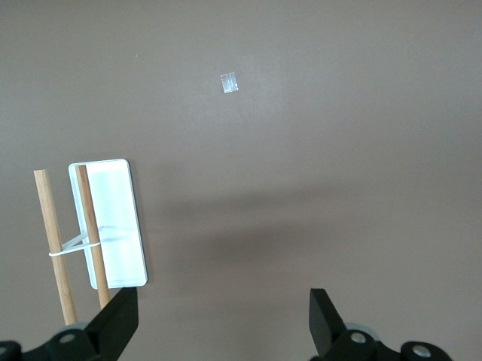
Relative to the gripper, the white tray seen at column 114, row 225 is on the left.
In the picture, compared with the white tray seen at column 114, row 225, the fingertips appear lower.
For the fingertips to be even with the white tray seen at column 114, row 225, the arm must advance 36.3 cm.
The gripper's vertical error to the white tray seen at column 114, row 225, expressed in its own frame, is 4.6 cm down.
